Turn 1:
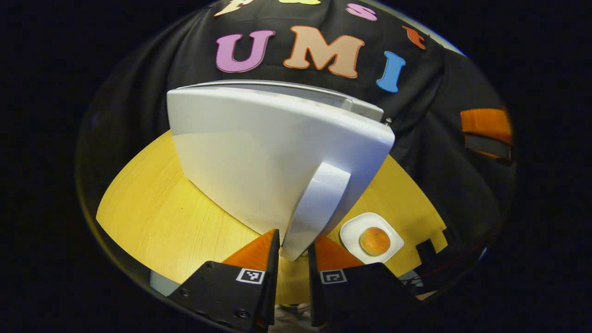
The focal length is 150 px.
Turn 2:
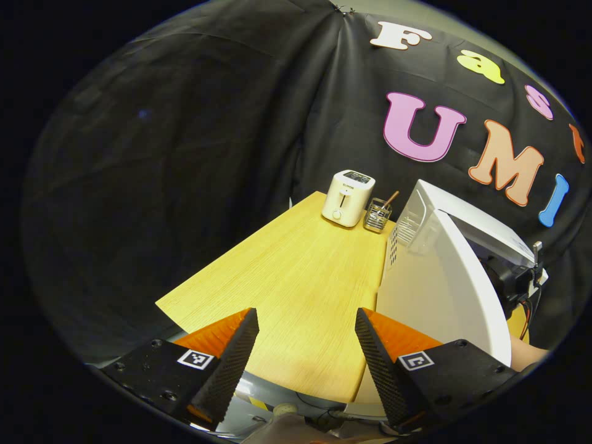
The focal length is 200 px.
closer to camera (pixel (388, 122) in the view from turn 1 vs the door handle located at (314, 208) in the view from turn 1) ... The door handle located at (314, 208) in the view from turn 1.
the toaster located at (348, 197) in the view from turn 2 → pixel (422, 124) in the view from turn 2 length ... 18.7 inches.
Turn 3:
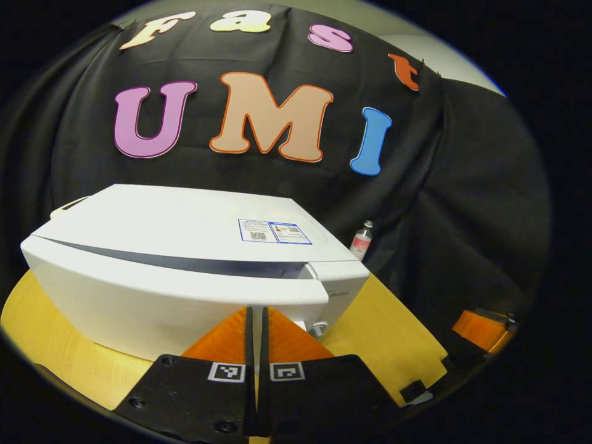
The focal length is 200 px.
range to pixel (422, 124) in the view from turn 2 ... 21.7 inches.
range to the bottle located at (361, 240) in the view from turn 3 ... 25.1 inches.
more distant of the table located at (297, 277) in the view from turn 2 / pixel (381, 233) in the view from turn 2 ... Pixel (381, 233) in the view from turn 2.
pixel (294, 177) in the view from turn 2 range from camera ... 36.0 inches.
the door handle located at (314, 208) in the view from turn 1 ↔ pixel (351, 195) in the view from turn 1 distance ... 1.2 inches.
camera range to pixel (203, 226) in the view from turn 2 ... 21.8 inches.
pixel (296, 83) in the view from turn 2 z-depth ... 23.5 inches.
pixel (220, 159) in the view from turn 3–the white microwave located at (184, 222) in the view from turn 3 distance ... 15.8 inches.
